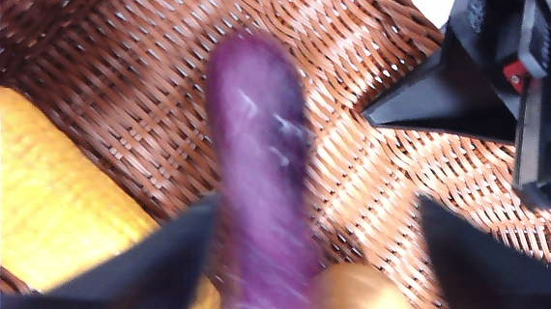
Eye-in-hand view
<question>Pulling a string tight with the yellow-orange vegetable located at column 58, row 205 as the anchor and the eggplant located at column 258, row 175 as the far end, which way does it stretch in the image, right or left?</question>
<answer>Right.</answer>
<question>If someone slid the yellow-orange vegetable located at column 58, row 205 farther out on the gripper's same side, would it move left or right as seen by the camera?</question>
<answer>Left.</answer>
